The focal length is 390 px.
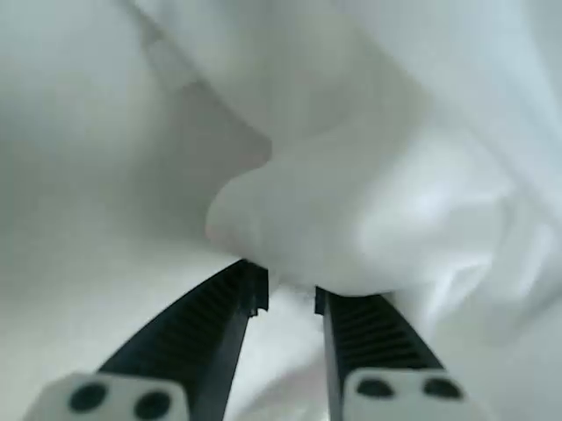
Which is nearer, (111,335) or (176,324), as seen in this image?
(176,324)

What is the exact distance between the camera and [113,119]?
0.386 ft

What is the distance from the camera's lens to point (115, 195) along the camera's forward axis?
121 mm

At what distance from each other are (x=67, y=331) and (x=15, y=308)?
0.016 metres

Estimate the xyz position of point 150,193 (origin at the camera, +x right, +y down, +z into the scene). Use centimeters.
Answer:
(-4.4, -0.5, 12.4)

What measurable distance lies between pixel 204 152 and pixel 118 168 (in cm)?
2.6

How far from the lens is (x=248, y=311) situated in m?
0.127

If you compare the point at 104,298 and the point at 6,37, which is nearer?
the point at 6,37

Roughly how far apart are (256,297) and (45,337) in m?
0.067

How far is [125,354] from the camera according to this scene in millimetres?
92

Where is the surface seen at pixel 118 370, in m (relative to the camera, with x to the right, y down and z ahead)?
(-0.038, 0.035, 0.087)

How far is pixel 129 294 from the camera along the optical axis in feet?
0.419

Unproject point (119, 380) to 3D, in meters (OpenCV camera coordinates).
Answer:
(-0.034, 0.034, 0.080)

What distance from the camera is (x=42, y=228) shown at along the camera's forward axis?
0.118 meters

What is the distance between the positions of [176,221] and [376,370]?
0.248 feet

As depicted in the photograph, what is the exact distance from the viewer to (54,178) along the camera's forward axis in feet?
0.383

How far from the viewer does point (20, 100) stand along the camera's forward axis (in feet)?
0.357

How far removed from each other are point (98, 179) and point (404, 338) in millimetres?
98

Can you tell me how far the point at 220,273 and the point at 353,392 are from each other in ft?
0.206

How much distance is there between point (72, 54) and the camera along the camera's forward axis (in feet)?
0.364

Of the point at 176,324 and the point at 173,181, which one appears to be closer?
the point at 176,324
